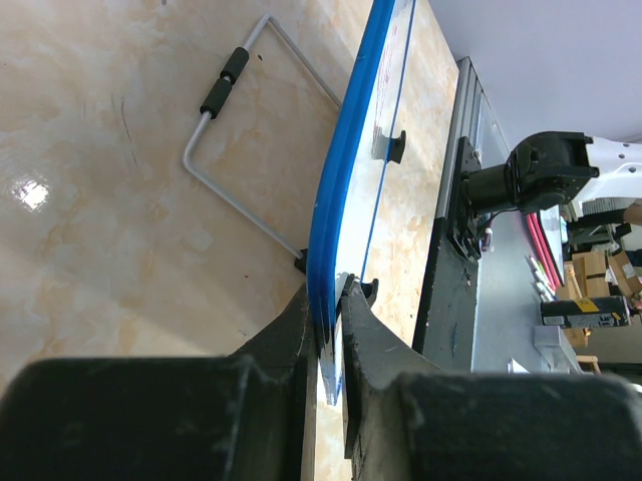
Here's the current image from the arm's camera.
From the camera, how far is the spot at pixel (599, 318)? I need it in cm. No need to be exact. About 73 centimetres
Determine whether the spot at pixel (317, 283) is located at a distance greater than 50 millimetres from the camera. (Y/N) Y
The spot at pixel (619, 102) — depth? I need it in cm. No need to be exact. About 70 centimetres
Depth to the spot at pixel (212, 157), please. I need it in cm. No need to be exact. About 23 centimetres
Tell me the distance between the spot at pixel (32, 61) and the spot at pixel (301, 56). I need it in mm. About 194 millimetres
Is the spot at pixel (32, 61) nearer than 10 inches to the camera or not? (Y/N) Y
